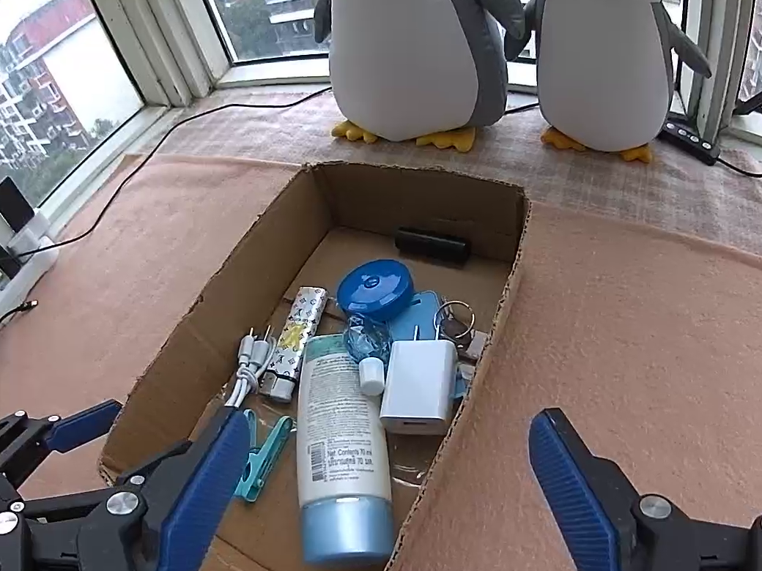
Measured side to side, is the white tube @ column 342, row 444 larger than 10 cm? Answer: no
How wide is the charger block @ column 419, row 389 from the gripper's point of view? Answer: Around 3.6 cm, I'd say.
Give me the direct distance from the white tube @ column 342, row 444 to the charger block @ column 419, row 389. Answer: Best guess: 4.8 cm.
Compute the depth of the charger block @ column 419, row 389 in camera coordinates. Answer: It's 22.7 cm away.
